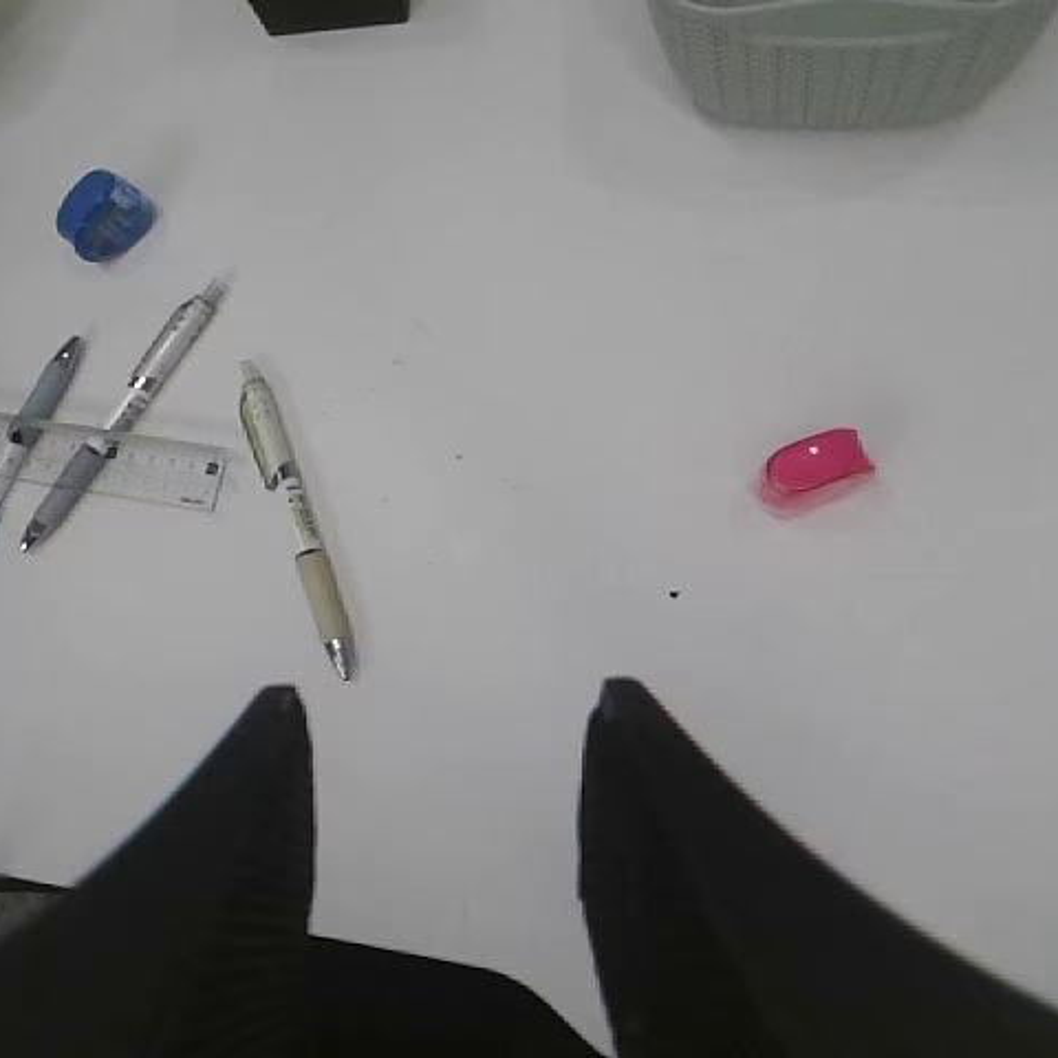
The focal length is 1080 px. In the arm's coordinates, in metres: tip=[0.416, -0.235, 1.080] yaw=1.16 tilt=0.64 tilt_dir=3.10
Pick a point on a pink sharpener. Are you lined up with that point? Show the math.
Pink sharpener: pixel (818, 468)
Going straight down, the gripper lands at: (632, 679)
Offset right in the image ≈ 0.069 m
Offset up in the image ≈ 0.072 m
Image right, in the arm's axes = (cos(yaw), sin(yaw)) = (cos(1.16), sin(1.16)) = (0.399, 0.917)
Image up, in the arm's axes = (-sin(yaw), cos(yaw)) = (-0.917, 0.399)
Move = offset right × image right + offset up × image up = 0.069 × (0.399, 0.917) + 0.072 × (-0.917, 0.399) = (-0.038, 0.092) m
Goal = tip + move = (0.416, -0.235) + (-0.038, 0.092) = (0.378, -0.143) m
Distance to move = √((-0.038)² + 0.092²) = 0.100 m
Lined up (within 0.02 m)? 0.100 ≥ 0.02, so no
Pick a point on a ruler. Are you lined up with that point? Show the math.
Ruler: pixel (73, 457)
Going straight down, the gripper lands at: (632, 679)
Offset right in the image ≈ -0.244 m
Offset up in the image ≈ 0.100 m
Image right, in the arm's axes = (cos(yaw), sin(yaw)) = (cos(1.16), sin(1.16)) = (0.399, 0.917)
Image up, in the arm's axes = (-sin(yaw), cos(yaw)) = (-0.917, 0.399)
Move = offset right × image right + offset up × image up = -0.244 × (0.399, 0.917) + 0.100 × (-0.917, 0.399) = (-0.189, -0.184) m
Goal = tip + move = (0.416, -0.235) + (-0.189, -0.184) = (0.227, -0.419) m
Distance to move = √((-0.189)² + (-0.184)²) = 0.264 m
Lined up (within 0.02 m)? 0.264 ≥ 0.02, so no
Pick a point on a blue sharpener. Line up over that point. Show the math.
Blue sharpener: pixel (104, 214)
Going straight down, the gripper lands at: (632, 679)
Offset right in the image ≈ -0.227 m
Offset up in the image ≈ 0.209 m
Image right, in the arm's axes = (cos(yaw), sin(yaw)) = (cos(1.16), sin(1.16)) = (0.399, 0.917)
Image up, in the arm's axes = (-sin(yaw), cos(yaw)) = (-0.917, 0.399)
Move = offset right × image right + offset up × image up = -0.227 × (0.399, 0.917) + 0.209 × (-0.917, 0.399) = (-0.282, -0.125) m
Goal = tip + move = (0.416, -0.235) + (-0.282, -0.125) = (0.134, -0.360) m
Distance to move = √((-0.282)² + (-0.125)²) = 0.308 m
Already lined up (within 0.02 m)? 0.308 ≥ 0.02, so no
